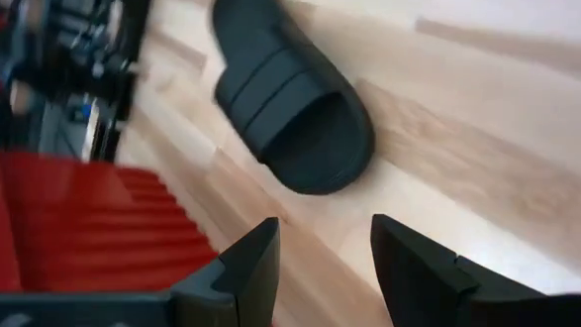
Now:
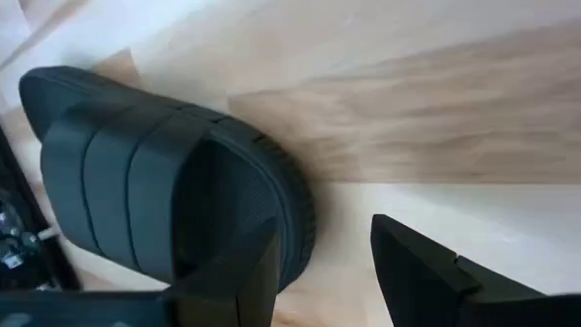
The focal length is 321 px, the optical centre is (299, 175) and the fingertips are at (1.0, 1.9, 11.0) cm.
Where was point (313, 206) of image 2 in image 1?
[367, 164]
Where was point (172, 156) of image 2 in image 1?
[317, 88]
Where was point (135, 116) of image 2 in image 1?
[309, 54]
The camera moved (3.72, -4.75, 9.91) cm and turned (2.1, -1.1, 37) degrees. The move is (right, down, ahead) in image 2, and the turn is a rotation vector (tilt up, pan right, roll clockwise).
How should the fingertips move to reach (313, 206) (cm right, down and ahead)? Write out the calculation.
In image 1: (367, 164)
Lens distortion: small
Without the rotation = (367, 164) rotated by (-2.1, 1.1, -37) degrees = (356, 134)
Shift in y = 134 − 206 = -72 px
Pixels from centre = 134 − 175 = -41 px
Depth = (focal length × move down − pixels from centre × move ahead) / shift = (321 × (-4.75) − (-41) × 9.91) / (-72) = (-1524.75 − (-406.31)) / (-72) = -1118.44 / (-72) = 15.5 cm
Right of the camera = (x − centre x) × depth / focal length = (313 − 299) × 15.5 / 321 = 0.7 cm
Down from the camera = (y − centre y) × depth / focal length = (206 − 175) × 15.5 / 321 = 1.5 cm
Offset = (right, down, depth) − fingertips = (0.7, 1.5, 15.5) − (1.0, 1.9, 11.0) = (-0.3, -0.4, 4.5) cm
Between the fingers? no
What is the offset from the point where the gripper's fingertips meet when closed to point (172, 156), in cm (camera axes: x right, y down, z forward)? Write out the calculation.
In image 1: (317, 88)
Lens distortion: small
Without the rotation = (317, 88) rotated by (-2.1, 1.1, -37) degrees = (271, 104)
Shift in x = 271 − 172 = 99 px
Pixels from centre = 271 − 299 = -28 px
Depth = (focal length × move right − pixels from centre × move ahead) / shift = (321 × 3.72 − (-28) × 9.91) / 99 = (1194.12 − (-277.48)) / 99 = 1471.6 / 99 = 14.9 cm
Right of the camera = (x − centre x) × depth / focal length = (172 − 299) × 14.9 / 321 = -5.9 cm
Down from the camera = (y − centre y) × depth / focal length = (156 − 175) × 14.9 / 321 = -0.9 cm
Offset = (right, down, depth) − fingertips = (-5.9, -0.9, 14.9) − (1.0, 1.9, 11.0) = (-6.9, -2.8, 3.9) cm
Between the fingers? no
